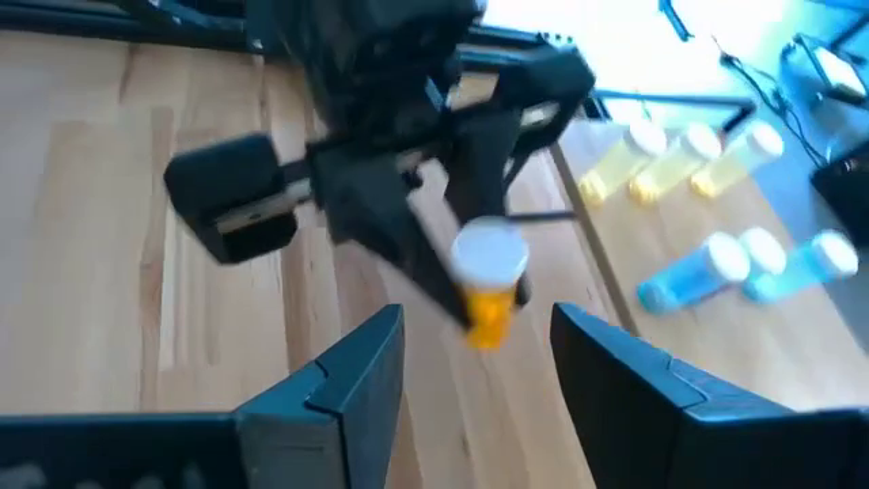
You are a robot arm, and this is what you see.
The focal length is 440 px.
Horizontal side of the fingertips where the blue bottle at pixel 704,272 appears: right
Best lateral move for the gripper to clear the white cap at pixel 765,250: left.
